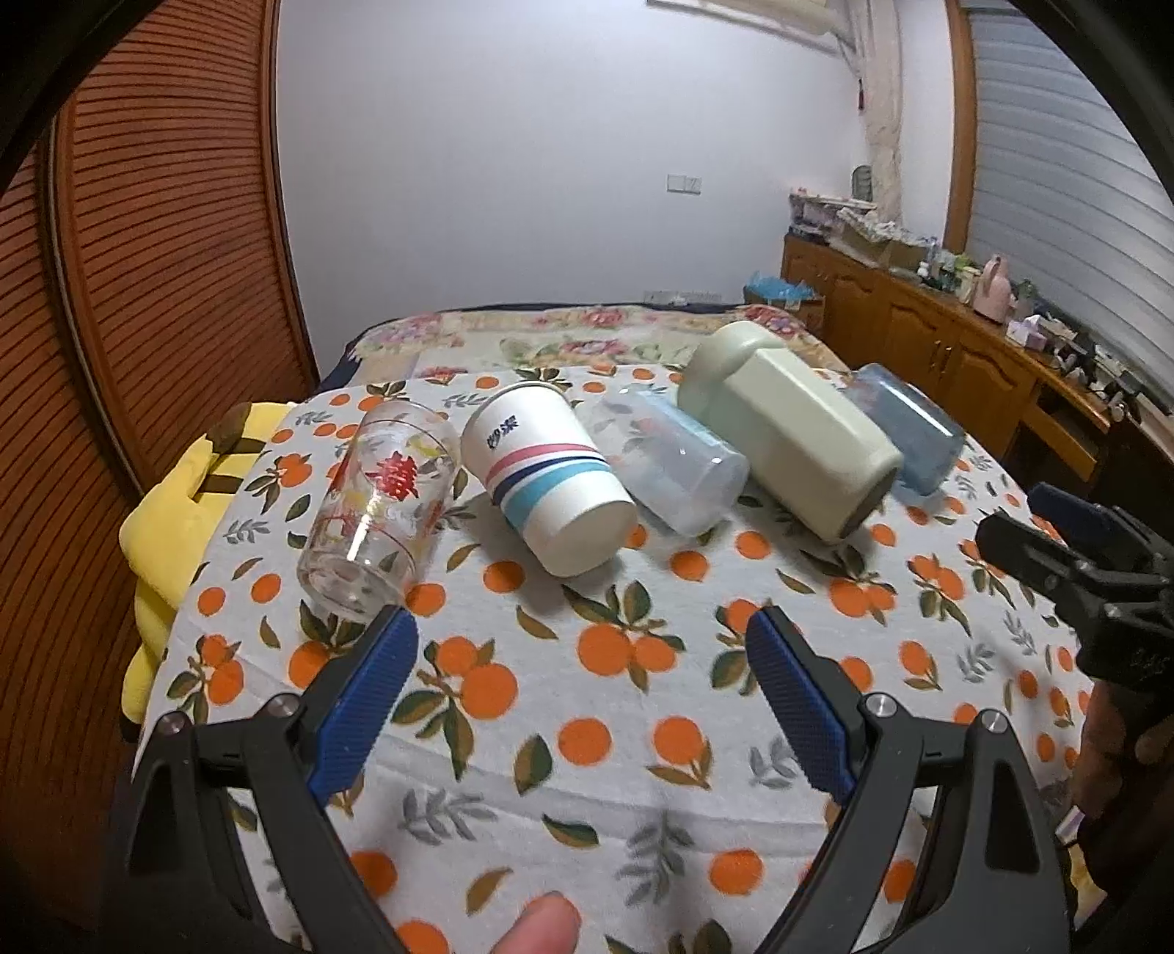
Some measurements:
line length the paper cup seen at (547, 485) to the cloudy plastic cup seen at (665, 467): 65 mm.
more distant: the paper cup seen at (547, 485) or the cloudy plastic cup seen at (665, 467): The cloudy plastic cup.
the paper cup seen at (547, 485) width, estimated: 56 mm.
length of the paper cup seen at (547, 485): 102 mm.
